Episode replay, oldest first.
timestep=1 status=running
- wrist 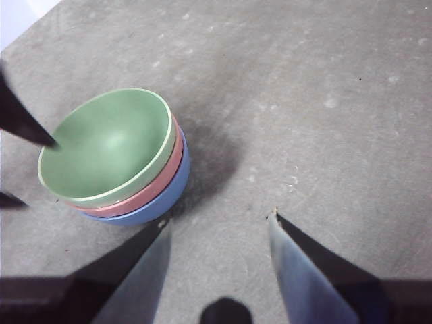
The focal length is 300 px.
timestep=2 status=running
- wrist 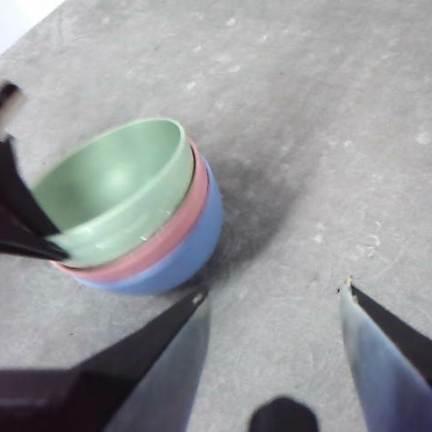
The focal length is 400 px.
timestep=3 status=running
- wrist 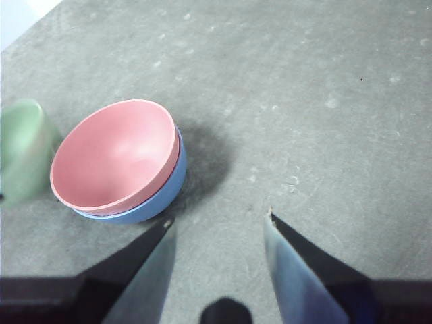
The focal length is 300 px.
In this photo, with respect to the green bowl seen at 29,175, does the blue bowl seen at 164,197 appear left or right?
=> right
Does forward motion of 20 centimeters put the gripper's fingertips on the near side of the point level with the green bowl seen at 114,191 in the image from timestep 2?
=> Yes
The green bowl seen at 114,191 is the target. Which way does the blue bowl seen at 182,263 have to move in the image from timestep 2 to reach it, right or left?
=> left
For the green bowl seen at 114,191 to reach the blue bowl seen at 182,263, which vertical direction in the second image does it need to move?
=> down
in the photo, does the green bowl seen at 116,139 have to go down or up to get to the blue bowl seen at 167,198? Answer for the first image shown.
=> down
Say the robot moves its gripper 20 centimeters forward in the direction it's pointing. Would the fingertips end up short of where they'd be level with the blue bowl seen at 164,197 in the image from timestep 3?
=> No
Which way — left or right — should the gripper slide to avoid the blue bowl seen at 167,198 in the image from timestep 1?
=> right
